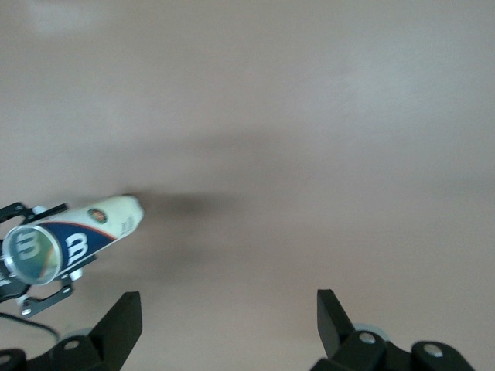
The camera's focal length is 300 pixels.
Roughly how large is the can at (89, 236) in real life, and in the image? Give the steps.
Real span ≈ 20.4 cm
Opposite edges: (5, 263), (141, 220)
Span in pixels = √((141 - 5)² + (263 - 220)²) = 143 px
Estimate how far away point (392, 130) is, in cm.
45.7
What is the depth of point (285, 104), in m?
0.472
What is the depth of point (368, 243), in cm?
50.3
